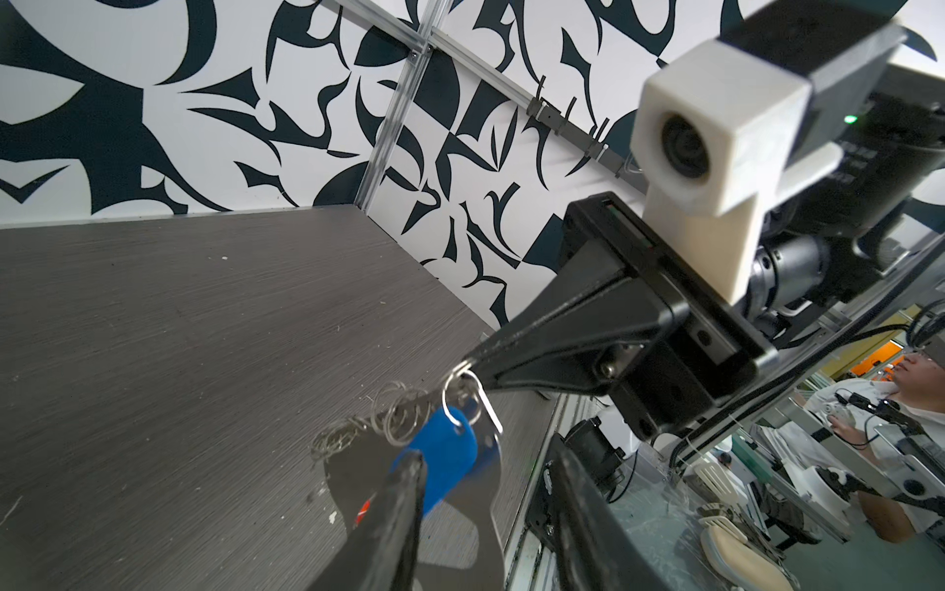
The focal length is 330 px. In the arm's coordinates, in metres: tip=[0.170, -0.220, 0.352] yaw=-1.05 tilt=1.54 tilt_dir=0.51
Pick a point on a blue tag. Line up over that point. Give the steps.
Blue tag: pixel (444, 442)
Where the gripper would land: below the picture
Error right in the picture ≈ -0.007 m
Error up in the picture ≈ 0.019 m
Picture right, in the arm's axes = (cos(yaw), sin(yaw)) = (cos(-1.05), sin(-1.05)) = (0.498, -0.867)
Picture up, in the arm's axes = (-sin(yaw), cos(yaw)) = (0.867, 0.498)
Move = error right × picture right + error up × picture up = -0.007 × (0.498, -0.867) + 0.019 × (0.867, 0.498) = (0.013, 0.016) m
Goal = tip + move = (0.170, -0.220) + (0.013, 0.016) = (0.183, -0.204) m
Distance to move = √(0.013² + 0.016²) = 0.021 m
Lined up before moving (within 0.02 m)? 0.021 ≥ 0.02, so no
